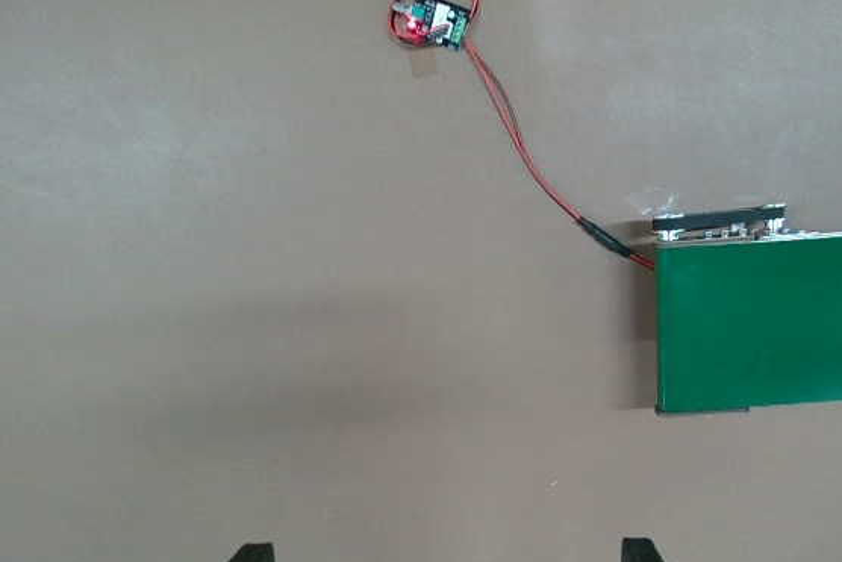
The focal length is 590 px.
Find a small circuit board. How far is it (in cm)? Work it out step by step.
Location: (442, 18)
Edges: (411, 11), (464, 31)
Span in the image = sqrt((464 - 411)^2 + (31 - 11)^2) = 57 px
Physical span ≈ 4.8 cm
Depth = focal length * physical span / span in the image = 590 * 4.8 / 57 = 49.7 cm
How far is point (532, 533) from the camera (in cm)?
64.3
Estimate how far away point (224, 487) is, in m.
0.639
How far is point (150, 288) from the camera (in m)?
0.584
